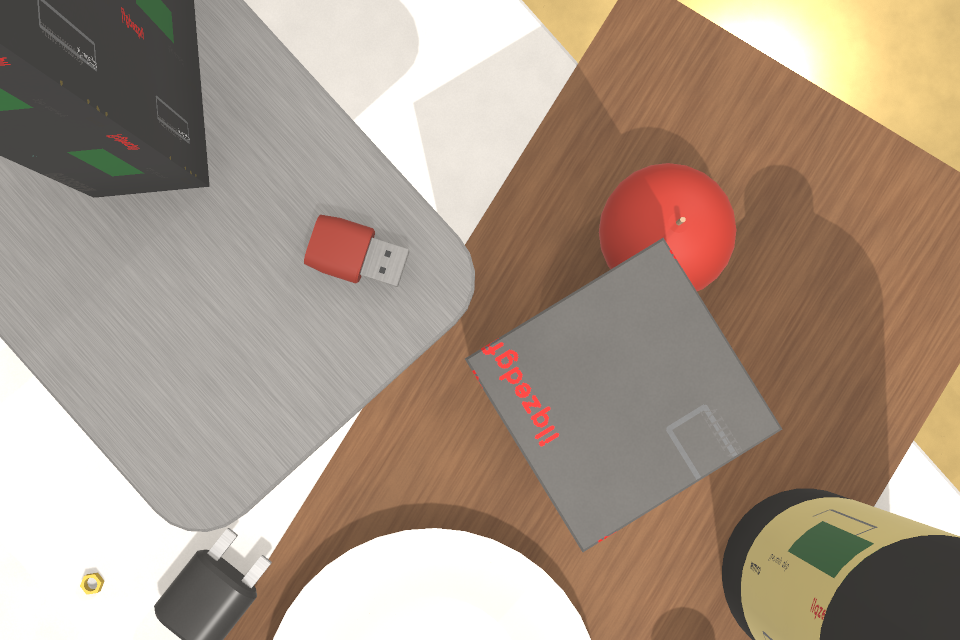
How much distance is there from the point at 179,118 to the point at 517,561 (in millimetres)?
304

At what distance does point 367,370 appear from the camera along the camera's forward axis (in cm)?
32.6

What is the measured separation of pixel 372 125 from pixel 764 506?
28.1cm

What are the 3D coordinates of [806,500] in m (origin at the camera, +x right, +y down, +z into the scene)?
(0.157, 0.087, 0.505)

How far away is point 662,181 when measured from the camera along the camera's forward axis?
495 mm

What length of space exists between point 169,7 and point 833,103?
0.374m

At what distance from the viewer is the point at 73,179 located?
299 millimetres

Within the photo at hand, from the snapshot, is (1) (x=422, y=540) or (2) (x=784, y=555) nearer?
(2) (x=784, y=555)

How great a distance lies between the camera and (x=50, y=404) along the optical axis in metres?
0.546

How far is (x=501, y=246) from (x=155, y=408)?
0.259 metres

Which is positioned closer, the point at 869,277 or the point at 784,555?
the point at 784,555

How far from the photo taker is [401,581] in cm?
53.2

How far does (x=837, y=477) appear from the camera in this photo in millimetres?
544

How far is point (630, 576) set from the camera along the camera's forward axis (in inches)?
21.31

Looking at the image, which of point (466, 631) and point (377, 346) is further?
point (466, 631)

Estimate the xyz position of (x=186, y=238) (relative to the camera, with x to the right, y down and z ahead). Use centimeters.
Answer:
(-9.2, -2.5, 32.8)

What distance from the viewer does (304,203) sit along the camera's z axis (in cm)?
32.9
